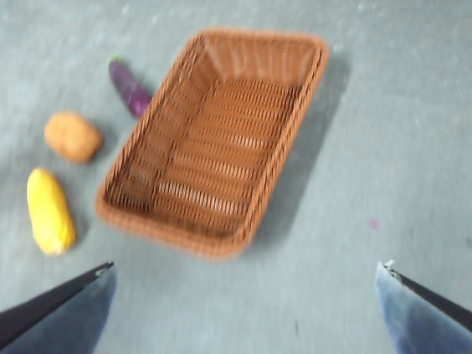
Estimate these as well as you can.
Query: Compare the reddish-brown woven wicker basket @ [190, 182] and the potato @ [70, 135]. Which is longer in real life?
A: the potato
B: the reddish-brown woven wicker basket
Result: B
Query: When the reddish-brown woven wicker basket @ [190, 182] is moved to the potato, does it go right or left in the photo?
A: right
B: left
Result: B
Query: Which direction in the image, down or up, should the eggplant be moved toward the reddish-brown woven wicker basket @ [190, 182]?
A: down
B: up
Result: A
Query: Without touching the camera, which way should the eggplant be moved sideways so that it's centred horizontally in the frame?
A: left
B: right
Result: B
